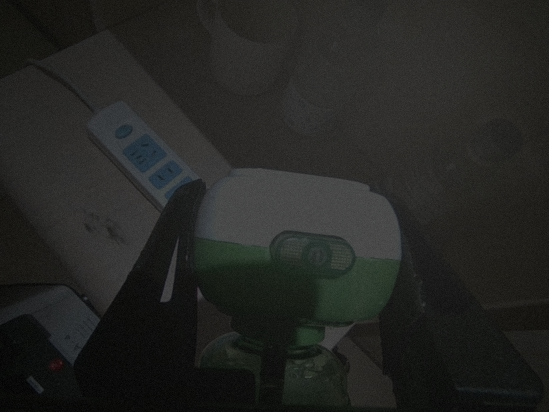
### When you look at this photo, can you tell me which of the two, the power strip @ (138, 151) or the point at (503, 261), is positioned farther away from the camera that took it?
The power strip @ (138, 151)

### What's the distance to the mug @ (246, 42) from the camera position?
0.394m

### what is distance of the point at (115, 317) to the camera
0.067m

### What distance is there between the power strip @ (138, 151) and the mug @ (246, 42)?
0.164m

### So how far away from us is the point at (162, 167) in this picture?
0.384m

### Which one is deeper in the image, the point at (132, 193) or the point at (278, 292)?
The point at (132, 193)

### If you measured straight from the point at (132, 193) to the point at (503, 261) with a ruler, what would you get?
0.350m

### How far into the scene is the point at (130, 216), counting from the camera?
0.385m

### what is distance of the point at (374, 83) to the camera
0.401m

